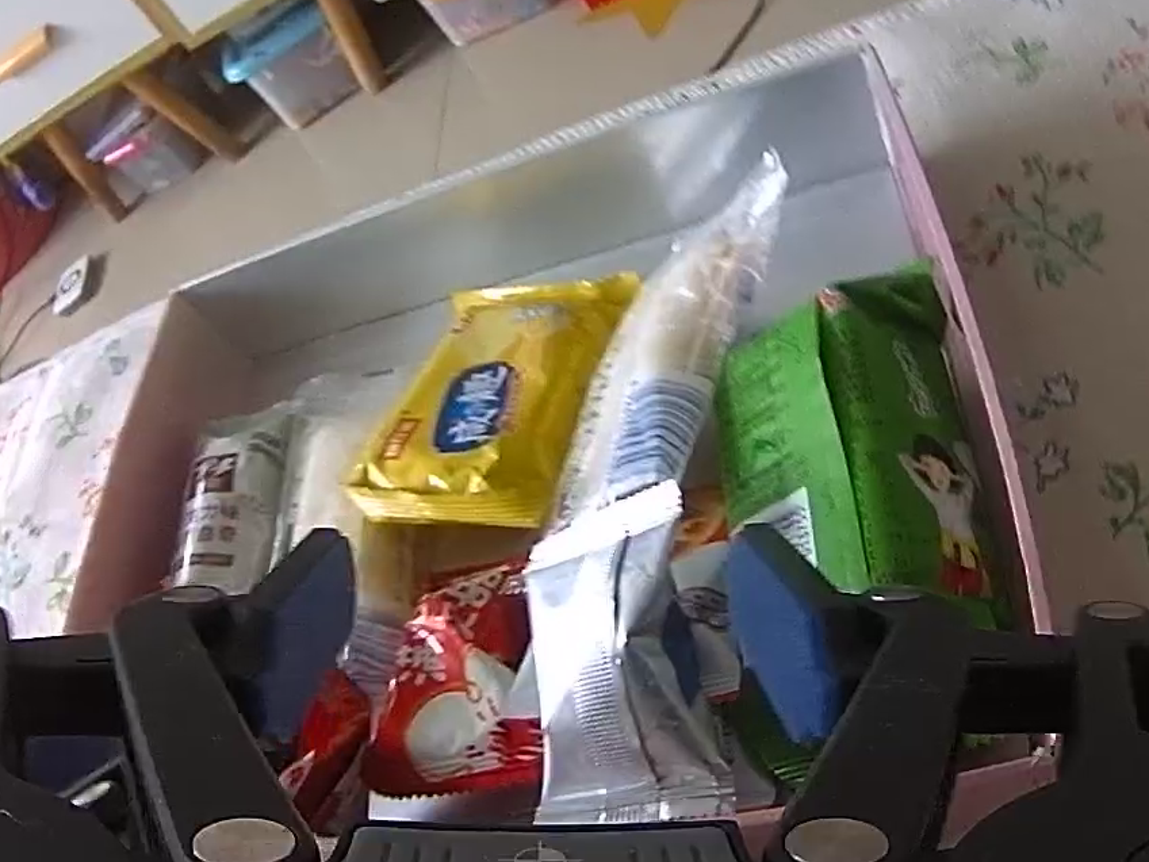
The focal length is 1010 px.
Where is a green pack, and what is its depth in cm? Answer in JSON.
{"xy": [838, 412], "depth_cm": 19.1}
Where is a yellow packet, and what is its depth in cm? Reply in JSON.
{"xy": [477, 436], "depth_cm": 25.5}
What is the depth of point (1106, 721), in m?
0.065
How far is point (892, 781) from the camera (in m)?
0.063
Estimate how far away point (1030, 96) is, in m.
0.281
